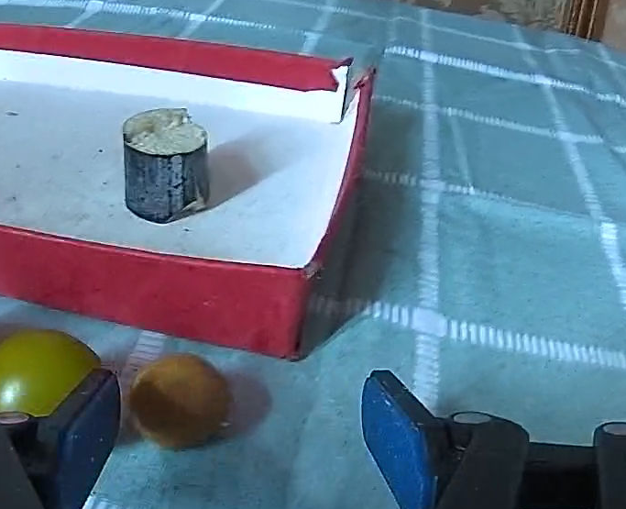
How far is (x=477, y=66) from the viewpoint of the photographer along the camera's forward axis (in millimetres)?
495

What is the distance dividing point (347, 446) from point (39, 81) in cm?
28.3

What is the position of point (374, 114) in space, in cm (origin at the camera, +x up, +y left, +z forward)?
(8.0, -3.6, 39.0)

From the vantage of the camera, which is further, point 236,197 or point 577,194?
point 577,194

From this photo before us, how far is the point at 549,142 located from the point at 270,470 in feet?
0.97

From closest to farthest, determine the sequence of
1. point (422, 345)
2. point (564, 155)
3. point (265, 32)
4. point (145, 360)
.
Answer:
point (145, 360) → point (422, 345) → point (564, 155) → point (265, 32)

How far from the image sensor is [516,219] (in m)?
0.31

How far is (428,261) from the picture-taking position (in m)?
0.27

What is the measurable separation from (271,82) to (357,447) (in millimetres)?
222

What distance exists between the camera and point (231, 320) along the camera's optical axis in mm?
205

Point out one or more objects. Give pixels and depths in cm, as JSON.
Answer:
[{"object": "brown fruit", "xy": [178, 401], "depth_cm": 17.0}]

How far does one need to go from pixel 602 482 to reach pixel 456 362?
148 mm

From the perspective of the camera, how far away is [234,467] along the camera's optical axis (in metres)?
0.18

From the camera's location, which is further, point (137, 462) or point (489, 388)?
point (489, 388)

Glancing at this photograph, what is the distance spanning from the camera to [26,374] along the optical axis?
0.505 ft

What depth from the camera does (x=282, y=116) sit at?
358 mm

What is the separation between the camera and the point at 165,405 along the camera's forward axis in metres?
0.17

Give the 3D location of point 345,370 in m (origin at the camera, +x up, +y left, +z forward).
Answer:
(-0.036, -0.010, 0.215)
